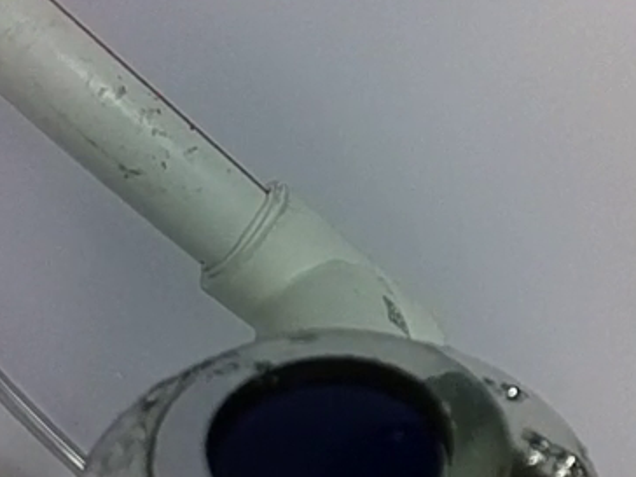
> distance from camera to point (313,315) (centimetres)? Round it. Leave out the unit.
14
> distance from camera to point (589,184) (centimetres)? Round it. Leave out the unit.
48
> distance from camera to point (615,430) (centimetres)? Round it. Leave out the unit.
52
